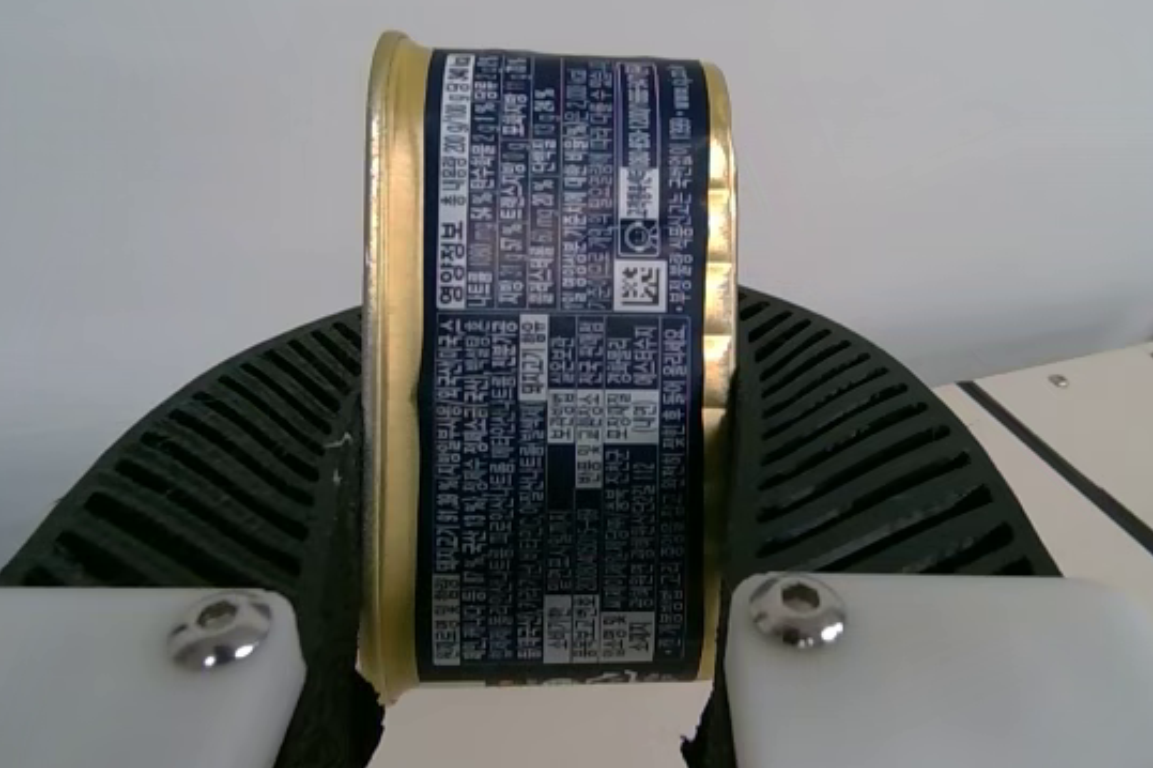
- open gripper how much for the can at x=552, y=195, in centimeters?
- 4.5 cm.
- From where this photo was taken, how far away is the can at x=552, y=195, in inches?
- 4.1 in.
